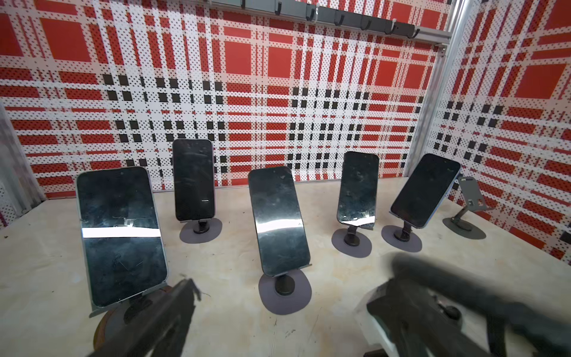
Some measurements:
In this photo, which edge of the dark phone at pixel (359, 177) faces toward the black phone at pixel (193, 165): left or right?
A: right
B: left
B
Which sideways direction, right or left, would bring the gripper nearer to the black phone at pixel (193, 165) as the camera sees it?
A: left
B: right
A
